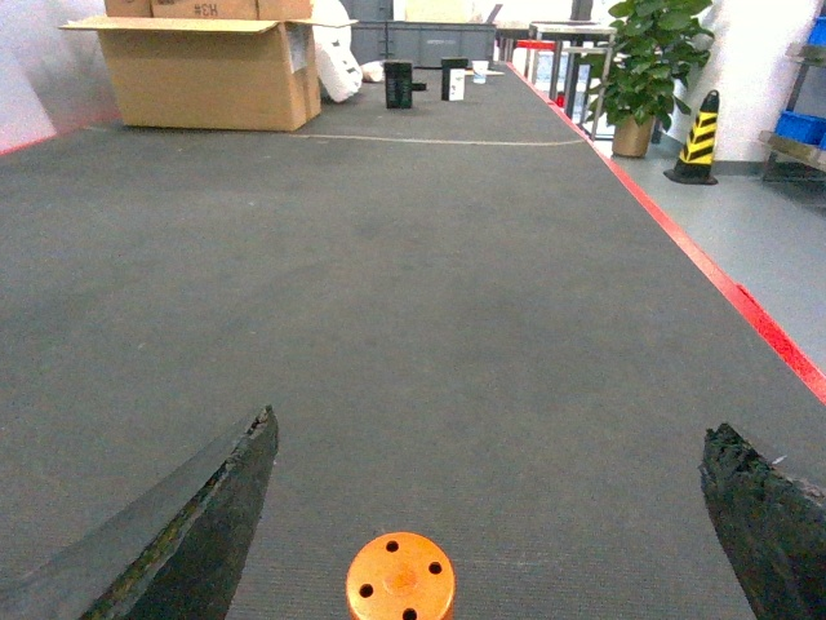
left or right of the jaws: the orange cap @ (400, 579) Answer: left
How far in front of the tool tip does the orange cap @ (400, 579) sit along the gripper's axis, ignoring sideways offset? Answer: 5.6 centimetres
